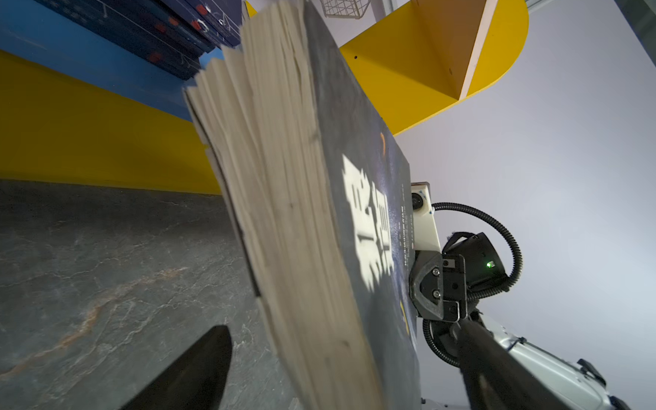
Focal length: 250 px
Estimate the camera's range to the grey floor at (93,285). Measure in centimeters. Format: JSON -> {"estimate_cm": 23.6}
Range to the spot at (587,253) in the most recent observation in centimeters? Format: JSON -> {"estimate_cm": 60.8}
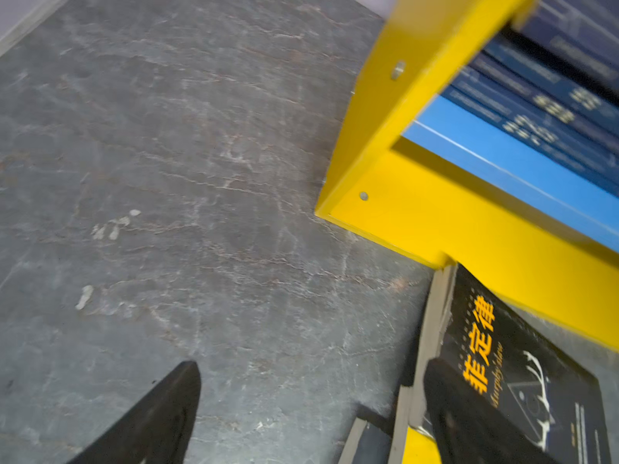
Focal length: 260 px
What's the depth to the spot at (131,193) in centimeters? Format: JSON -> {"estimate_cm": 22.5}
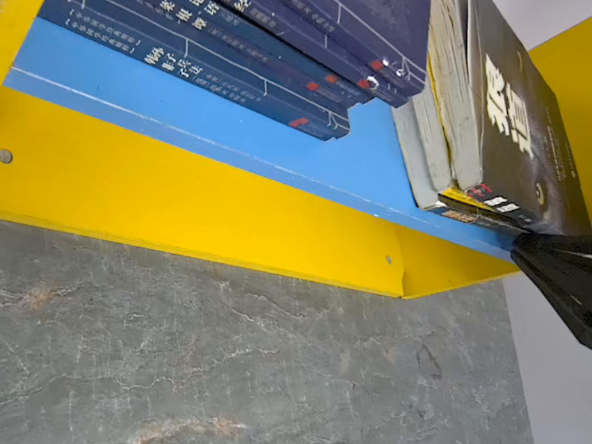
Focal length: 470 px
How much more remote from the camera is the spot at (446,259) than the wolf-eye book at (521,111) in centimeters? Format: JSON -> {"estimate_cm": 15.5}
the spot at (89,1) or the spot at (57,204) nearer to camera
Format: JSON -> {"estimate": "spot at (89,1)"}
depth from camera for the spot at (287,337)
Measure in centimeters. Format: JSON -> {"estimate_cm": 43.0}
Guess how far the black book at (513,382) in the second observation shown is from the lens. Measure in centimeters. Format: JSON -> {"estimate_cm": 24.7}
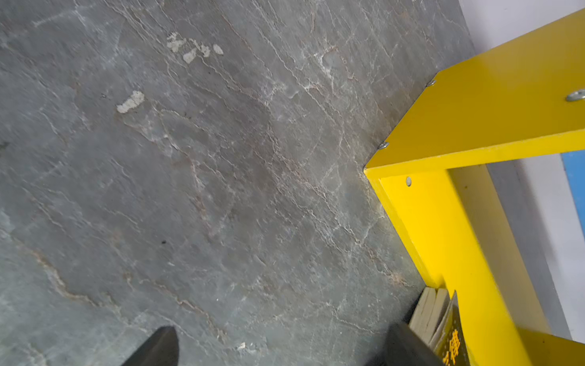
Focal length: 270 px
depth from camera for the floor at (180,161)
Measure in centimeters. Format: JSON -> {"estimate_cm": 16.7}
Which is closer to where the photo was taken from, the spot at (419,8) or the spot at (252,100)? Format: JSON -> {"estimate": "spot at (252,100)"}
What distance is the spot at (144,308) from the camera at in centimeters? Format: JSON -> {"estimate_cm": 14.7}
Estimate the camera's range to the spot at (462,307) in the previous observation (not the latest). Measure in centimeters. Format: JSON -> {"estimate_cm": 69.8}
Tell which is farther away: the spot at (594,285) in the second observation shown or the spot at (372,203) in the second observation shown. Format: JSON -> {"estimate": "spot at (594,285) in the second observation shown"}
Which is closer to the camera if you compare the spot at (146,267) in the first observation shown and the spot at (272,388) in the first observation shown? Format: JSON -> {"estimate": "spot at (146,267) in the first observation shown"}
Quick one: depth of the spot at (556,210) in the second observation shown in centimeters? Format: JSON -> {"estimate_cm": 16.3}
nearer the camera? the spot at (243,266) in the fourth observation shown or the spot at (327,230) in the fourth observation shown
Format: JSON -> {"estimate": "spot at (243,266) in the fourth observation shown"}
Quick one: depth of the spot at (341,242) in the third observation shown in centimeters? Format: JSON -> {"estimate_cm": 51.8}
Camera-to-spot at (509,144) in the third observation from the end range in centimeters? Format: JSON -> {"estimate_cm": 15.7}
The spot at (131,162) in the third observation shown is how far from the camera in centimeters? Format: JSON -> {"estimate_cm": 34.0}
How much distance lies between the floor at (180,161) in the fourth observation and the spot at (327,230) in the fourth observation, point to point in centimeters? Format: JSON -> {"estimate_cm": 13.1}
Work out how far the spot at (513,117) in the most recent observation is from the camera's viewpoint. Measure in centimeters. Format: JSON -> {"estimate_cm": 19.3}
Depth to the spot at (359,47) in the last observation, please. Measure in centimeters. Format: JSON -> {"estimate_cm": 27.7}
